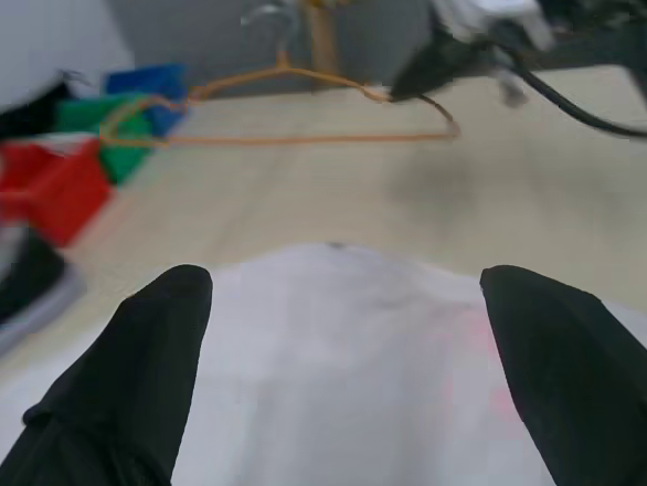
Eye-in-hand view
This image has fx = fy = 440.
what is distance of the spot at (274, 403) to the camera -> 24.6 centimeters
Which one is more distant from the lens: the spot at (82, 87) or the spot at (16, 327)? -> the spot at (82, 87)
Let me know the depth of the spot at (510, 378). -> 8.9 centimeters
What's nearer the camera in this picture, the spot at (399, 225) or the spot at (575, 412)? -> the spot at (575, 412)
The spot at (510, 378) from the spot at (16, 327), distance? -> 38.3 centimeters
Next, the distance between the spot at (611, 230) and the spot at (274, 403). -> 27.2 centimeters
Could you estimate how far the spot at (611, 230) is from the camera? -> 32.5 centimeters
